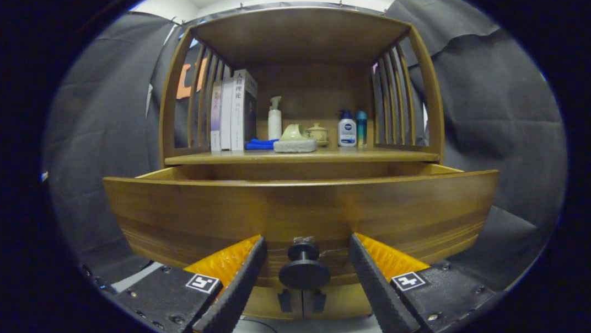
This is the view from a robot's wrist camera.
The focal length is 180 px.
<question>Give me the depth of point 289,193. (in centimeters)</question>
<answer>approximately 13.2 centimeters</answer>
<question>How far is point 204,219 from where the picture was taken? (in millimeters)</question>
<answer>approximately 139 millimeters</answer>
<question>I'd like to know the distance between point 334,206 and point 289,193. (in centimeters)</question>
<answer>approximately 3.7 centimeters</answer>
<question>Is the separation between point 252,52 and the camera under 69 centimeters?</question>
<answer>yes</answer>
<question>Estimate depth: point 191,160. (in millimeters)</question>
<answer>approximately 277 millimeters</answer>
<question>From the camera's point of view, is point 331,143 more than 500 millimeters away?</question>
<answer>yes</answer>
